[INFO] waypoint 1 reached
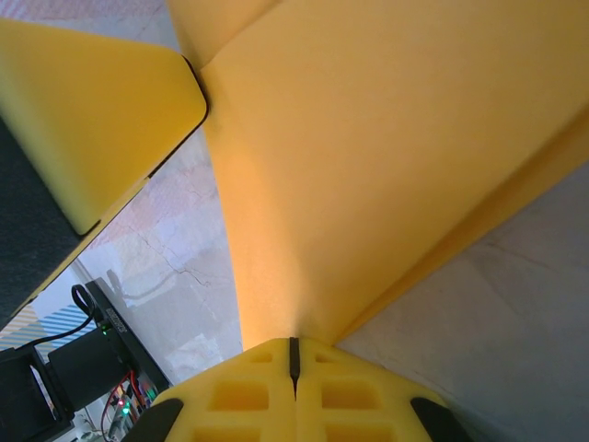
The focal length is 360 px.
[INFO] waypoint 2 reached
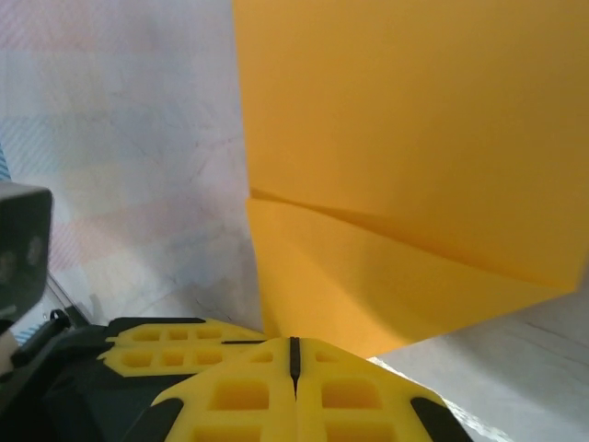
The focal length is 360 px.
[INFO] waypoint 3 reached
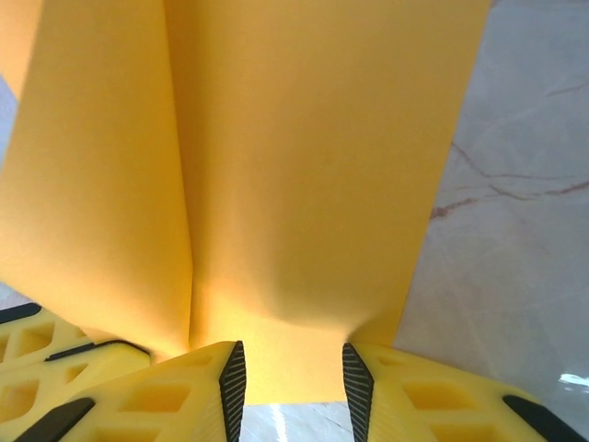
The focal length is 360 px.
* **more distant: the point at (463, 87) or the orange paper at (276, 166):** The orange paper at (276, 166).
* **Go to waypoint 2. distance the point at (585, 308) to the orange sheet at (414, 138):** 4.9 cm.
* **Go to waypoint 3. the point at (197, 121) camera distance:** 8.0 cm.
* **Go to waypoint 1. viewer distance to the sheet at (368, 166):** 5.6 cm.
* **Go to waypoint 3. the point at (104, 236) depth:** 8.2 cm.
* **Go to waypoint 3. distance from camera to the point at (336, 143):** 6.6 cm.
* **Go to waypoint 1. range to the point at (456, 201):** 4.7 cm.
